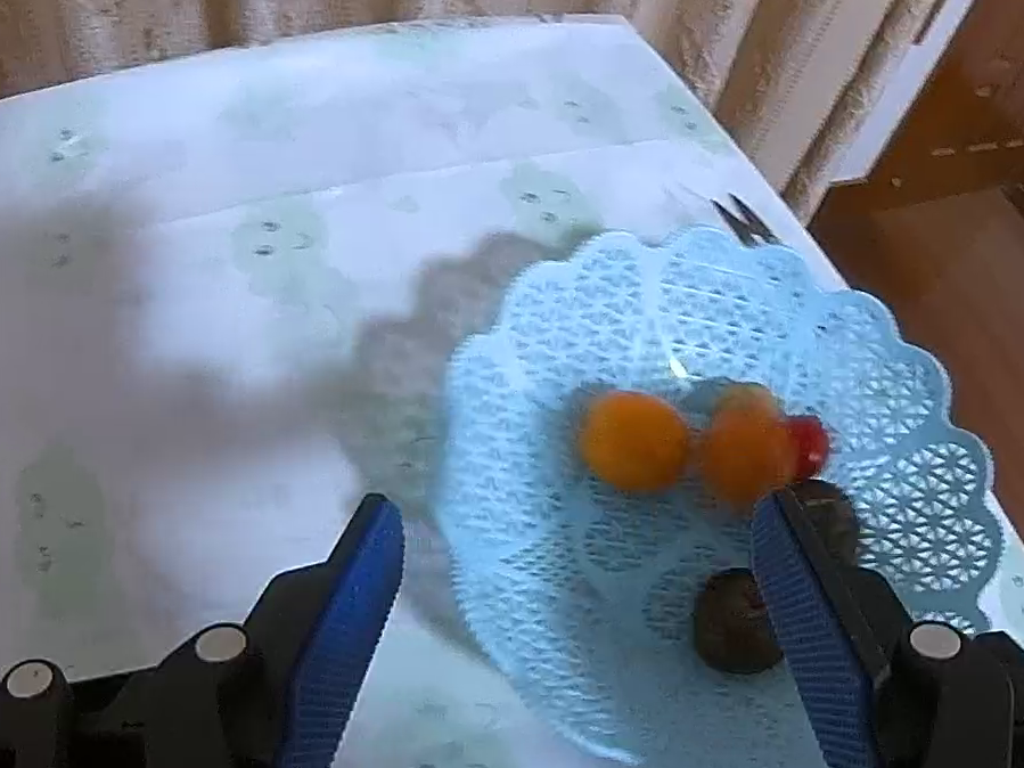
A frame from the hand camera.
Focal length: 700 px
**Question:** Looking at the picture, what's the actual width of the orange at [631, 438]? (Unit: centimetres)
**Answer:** Approx. 4.1 cm.

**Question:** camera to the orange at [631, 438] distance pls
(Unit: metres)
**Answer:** Approx. 0.249 m.

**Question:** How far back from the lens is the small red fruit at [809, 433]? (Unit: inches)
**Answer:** Approx. 10.7 in.

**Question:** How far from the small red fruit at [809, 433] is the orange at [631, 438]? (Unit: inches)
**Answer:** Approx. 3.1 in.

